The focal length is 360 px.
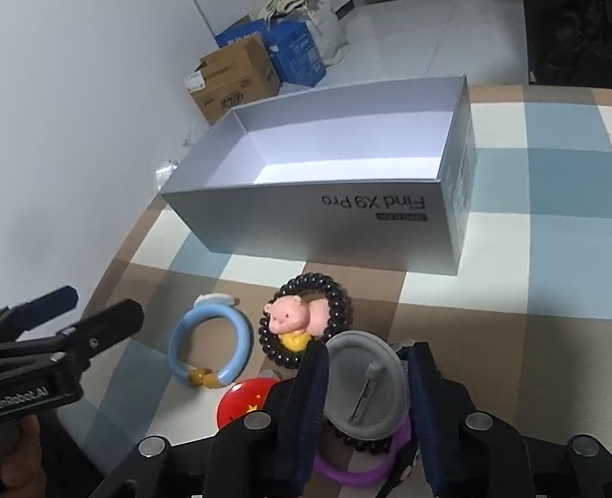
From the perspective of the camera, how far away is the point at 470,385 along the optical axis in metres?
0.13

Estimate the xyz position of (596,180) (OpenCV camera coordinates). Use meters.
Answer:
(0.169, -0.044, 0.157)

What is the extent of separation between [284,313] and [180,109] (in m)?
1.21

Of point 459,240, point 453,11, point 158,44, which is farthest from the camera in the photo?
point 453,11

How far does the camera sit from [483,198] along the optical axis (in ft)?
0.61

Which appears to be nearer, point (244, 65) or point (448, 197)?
point (448, 197)

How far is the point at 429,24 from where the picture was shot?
1474 millimetres

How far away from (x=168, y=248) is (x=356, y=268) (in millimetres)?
176

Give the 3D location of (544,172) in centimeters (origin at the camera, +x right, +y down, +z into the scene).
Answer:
(14.2, -4.8, 17.8)

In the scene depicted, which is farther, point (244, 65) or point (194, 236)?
point (244, 65)

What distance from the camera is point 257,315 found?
205mm

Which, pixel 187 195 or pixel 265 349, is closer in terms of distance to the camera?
pixel 265 349

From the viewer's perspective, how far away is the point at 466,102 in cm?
16.6

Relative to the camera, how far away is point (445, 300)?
16.0 cm

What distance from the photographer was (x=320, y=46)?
1375 millimetres

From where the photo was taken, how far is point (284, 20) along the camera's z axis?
125.4cm

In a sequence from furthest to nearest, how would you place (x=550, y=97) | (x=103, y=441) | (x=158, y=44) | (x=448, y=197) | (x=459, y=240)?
(x=158, y=44), (x=550, y=97), (x=103, y=441), (x=459, y=240), (x=448, y=197)

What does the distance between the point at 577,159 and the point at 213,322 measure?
0.25 metres

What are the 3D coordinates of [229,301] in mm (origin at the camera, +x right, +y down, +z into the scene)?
(-48, 32, 215)

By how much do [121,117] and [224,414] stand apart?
1.12 meters

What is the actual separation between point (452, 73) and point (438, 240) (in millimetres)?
1214

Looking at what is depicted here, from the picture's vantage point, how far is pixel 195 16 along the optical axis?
1121 mm

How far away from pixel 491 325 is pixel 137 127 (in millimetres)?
1186
